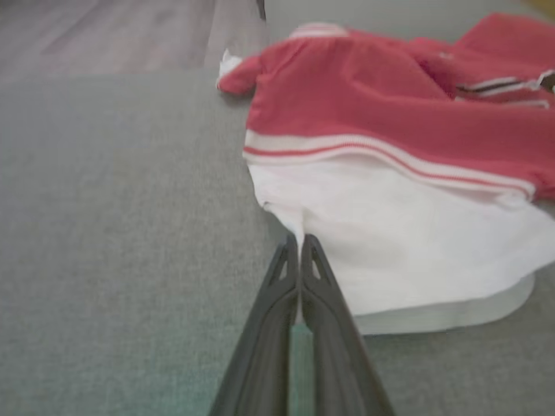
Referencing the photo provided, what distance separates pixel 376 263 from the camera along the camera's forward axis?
0.399ft

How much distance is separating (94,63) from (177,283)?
132.4 cm

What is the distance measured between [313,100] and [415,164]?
7.2cm

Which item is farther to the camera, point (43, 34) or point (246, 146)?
point (43, 34)

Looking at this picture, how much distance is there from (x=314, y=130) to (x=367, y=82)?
4.2cm

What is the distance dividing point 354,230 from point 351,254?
13 mm

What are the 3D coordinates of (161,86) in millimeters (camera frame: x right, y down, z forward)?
(-93, -98, 237)

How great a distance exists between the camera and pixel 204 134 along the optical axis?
0.618 feet

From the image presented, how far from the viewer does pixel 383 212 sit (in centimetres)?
14.1

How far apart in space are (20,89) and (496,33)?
438 millimetres

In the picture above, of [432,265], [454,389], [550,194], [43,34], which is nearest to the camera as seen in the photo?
[454,389]

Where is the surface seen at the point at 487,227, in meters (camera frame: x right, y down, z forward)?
(0.103, 0.009, 0.129)

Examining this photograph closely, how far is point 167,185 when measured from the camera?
0.16m

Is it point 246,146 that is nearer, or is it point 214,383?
point 214,383

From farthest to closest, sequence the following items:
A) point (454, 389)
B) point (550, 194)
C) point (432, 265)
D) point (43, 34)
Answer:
1. point (43, 34)
2. point (550, 194)
3. point (432, 265)
4. point (454, 389)

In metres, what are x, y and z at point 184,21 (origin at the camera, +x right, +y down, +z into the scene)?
(-0.439, -0.887, 1.389)

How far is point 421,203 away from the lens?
0.470 ft

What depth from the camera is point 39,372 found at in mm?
104

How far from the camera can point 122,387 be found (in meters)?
0.10

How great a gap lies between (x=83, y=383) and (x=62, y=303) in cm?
3.6

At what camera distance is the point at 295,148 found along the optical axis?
0.17m

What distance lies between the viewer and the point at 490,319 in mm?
106

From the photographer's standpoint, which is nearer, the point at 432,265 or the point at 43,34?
the point at 432,265
